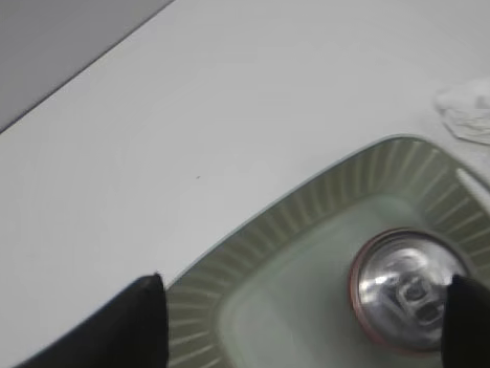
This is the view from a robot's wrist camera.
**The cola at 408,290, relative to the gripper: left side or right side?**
Right.

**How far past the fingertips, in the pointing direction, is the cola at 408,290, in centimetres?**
About 14.3 cm.

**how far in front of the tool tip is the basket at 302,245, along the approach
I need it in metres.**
About 0.222 m.

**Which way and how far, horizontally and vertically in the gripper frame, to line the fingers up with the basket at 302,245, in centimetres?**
0.2 cm to the right / 9.9 cm down.

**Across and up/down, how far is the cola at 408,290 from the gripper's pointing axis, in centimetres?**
6.0 cm to the right / 8.4 cm down.

